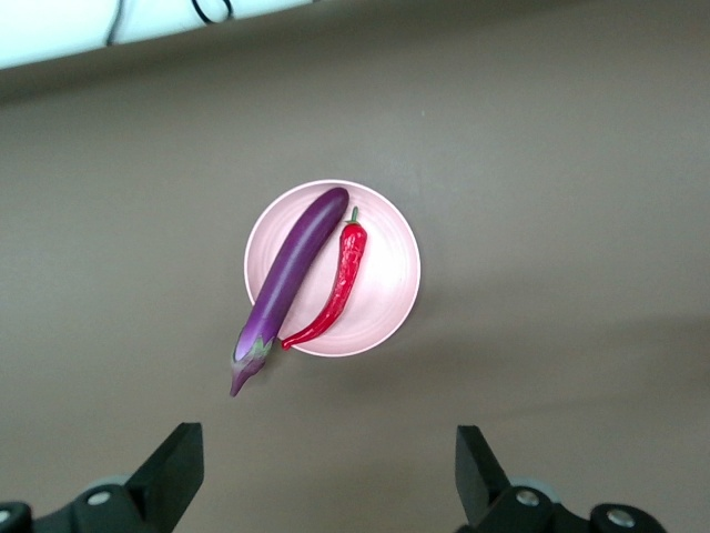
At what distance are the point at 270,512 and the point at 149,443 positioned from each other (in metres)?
0.174

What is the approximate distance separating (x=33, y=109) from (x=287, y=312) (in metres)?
0.399

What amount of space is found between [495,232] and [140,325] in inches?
17.23

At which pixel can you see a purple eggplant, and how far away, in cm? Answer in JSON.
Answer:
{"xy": [291, 272], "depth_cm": 45.4}

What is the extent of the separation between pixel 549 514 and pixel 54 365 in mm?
614

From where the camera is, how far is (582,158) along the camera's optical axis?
1.548 feet

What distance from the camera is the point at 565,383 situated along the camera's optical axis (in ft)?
1.612

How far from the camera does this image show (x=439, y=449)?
1.664 ft

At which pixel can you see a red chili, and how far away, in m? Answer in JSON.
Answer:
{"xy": [342, 279], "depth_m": 0.473}

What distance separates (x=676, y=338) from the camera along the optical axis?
479 mm

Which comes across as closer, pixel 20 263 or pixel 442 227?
pixel 442 227

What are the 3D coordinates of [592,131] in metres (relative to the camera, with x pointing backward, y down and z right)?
(-0.469, -0.154, 0.258)

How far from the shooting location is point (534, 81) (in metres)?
0.470

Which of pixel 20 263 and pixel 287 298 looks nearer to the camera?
pixel 287 298

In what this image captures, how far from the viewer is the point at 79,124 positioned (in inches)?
20.13

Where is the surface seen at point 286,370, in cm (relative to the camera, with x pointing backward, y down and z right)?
(-51.5, 11.8, -8.6)

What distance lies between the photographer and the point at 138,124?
1.660ft

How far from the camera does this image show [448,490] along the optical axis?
510 mm

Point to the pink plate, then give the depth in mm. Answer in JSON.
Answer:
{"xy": [391, 279], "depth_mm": 490}
